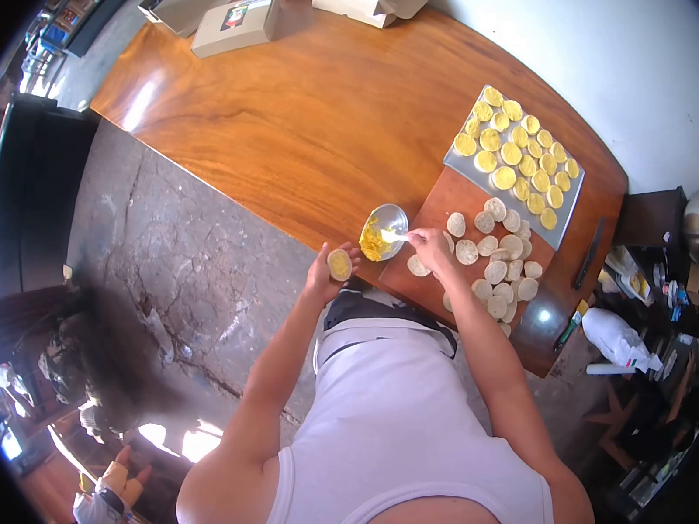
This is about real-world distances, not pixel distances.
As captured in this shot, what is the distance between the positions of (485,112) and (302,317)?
2.354 ft

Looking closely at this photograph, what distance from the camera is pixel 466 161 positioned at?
639mm

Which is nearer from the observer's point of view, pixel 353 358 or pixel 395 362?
pixel 395 362

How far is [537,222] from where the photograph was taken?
64.2 cm

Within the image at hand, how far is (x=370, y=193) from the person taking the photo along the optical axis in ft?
2.132

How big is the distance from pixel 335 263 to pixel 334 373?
25.9cm

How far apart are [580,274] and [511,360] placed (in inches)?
23.71

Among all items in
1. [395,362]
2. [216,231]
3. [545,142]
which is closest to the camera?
[395,362]

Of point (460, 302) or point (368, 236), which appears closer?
point (460, 302)

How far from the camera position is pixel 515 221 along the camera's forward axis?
0.615m

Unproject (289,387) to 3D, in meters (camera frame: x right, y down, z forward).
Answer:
(-0.108, 0.219, 0.427)

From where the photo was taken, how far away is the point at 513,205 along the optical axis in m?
0.657

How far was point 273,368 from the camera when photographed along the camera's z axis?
0.410 meters

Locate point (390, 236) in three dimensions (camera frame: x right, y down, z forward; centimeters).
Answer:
(9.5, -6.0, 62.0)

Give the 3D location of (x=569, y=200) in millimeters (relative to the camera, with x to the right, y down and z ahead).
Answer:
(690, -195, 625)

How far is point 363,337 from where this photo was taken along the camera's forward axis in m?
0.477

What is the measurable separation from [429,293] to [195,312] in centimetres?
151.8

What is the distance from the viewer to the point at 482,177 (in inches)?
25.50

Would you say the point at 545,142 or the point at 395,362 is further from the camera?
the point at 545,142

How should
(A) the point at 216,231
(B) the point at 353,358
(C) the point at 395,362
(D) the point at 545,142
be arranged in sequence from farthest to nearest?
(A) the point at 216,231 → (D) the point at 545,142 → (B) the point at 353,358 → (C) the point at 395,362

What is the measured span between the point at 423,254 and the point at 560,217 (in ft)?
1.729

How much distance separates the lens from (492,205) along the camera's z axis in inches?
24.02

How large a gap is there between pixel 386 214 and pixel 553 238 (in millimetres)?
516
